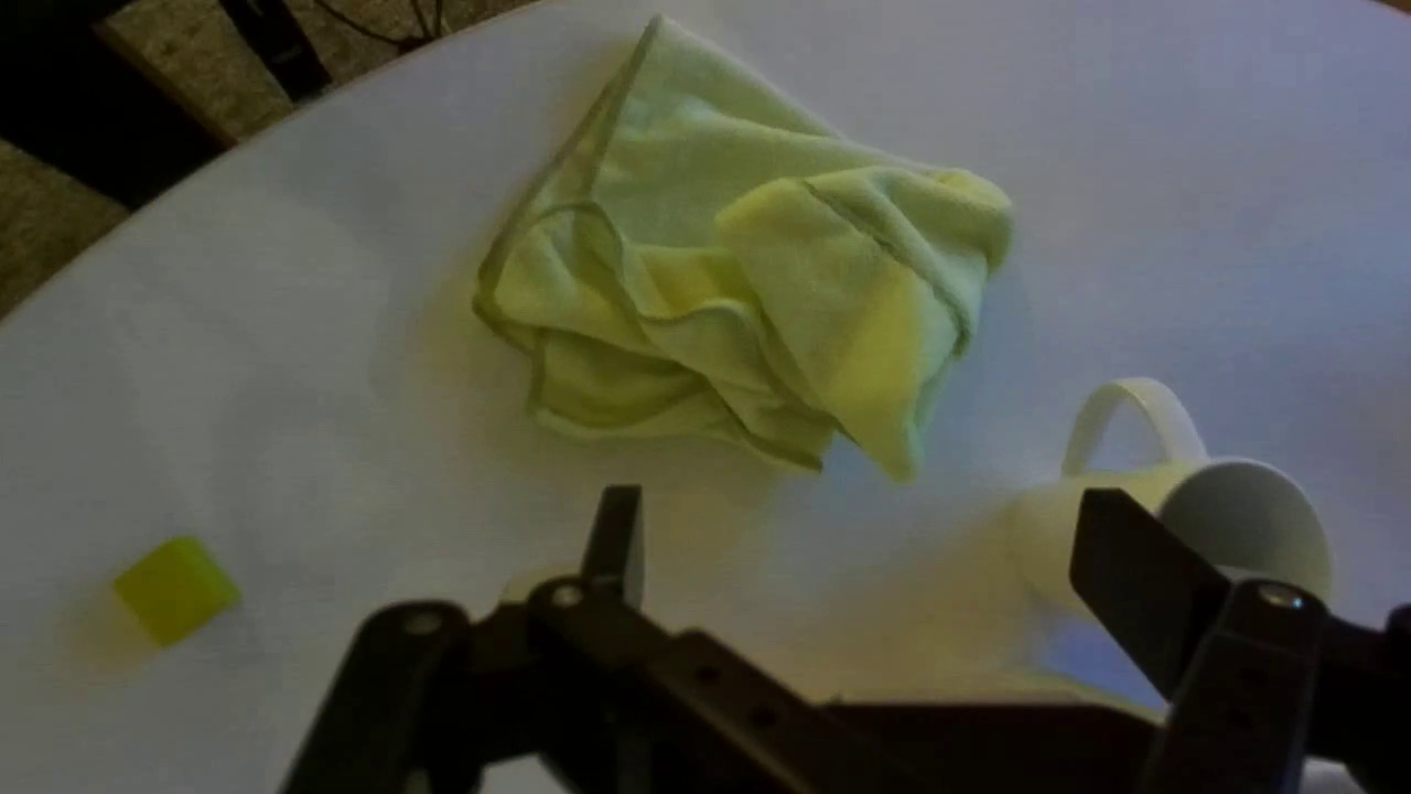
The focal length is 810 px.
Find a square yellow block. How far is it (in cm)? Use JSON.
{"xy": [173, 588], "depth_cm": 32.4}
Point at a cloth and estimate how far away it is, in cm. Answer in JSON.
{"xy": [736, 266], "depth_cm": 34.1}
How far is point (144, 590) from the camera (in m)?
0.323
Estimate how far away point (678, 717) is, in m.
0.085
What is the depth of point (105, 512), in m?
0.327
